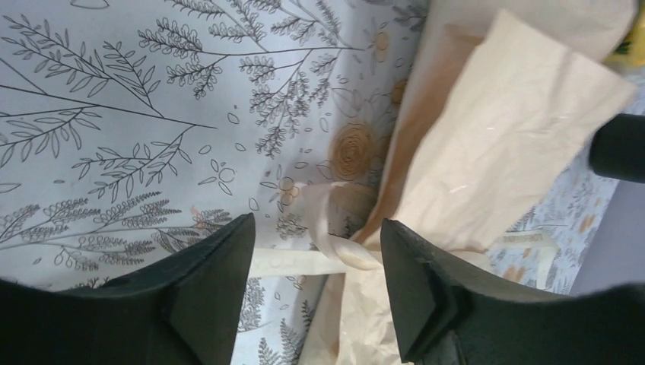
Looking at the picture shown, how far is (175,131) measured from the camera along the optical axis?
150 mm

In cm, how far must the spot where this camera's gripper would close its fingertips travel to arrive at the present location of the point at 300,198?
5.6

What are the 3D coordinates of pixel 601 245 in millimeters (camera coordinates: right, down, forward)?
(581, 124, 677)

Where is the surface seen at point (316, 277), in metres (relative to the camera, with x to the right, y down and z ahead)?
(-0.006, 0.064, 0.231)

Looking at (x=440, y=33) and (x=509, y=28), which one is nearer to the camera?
(x=509, y=28)

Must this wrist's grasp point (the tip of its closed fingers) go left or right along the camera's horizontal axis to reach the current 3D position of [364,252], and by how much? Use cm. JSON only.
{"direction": "right", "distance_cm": 2.5}

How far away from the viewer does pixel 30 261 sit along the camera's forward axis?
5.20 inches

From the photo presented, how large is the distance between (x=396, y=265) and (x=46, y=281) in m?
0.146

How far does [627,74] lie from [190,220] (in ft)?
0.975

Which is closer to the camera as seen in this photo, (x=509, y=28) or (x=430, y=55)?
(x=509, y=28)

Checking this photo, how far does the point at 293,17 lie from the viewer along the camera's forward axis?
0.546ft

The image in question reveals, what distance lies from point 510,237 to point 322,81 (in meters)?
0.354

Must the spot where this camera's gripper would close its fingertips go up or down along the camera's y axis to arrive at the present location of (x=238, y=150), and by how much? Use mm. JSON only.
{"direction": "up", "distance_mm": 37}

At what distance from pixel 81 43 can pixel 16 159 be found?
0.049m

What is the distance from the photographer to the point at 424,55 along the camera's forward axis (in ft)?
0.647

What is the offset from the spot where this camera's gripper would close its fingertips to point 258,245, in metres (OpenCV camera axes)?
(-0.037, 0.016, 0.045)

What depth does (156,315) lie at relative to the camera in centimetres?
6.3

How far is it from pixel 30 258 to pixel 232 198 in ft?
0.283

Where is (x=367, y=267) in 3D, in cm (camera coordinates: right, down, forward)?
(2.6, 4.8, 19.3)

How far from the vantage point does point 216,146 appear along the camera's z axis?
16.3 cm

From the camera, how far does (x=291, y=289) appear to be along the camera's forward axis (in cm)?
22.1

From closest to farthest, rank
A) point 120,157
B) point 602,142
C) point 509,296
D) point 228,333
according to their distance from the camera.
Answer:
point 509,296 → point 228,333 → point 120,157 → point 602,142

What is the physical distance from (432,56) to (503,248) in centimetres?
31.7

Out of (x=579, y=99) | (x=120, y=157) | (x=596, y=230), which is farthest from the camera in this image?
(x=596, y=230)

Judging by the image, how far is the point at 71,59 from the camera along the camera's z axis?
12.2 centimetres

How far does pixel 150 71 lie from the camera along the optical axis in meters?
0.137
